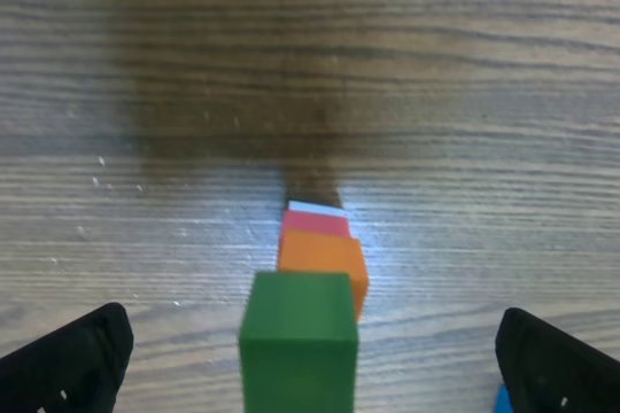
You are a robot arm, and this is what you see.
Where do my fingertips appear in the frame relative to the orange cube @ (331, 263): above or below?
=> below
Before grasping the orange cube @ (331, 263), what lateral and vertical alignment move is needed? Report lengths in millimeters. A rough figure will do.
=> right: 5 millimetres and up: 9 millimetres
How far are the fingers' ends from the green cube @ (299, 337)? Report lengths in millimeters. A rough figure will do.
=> around 24 millimetres
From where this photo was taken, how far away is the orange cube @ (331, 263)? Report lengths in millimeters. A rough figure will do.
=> around 108 millimetres
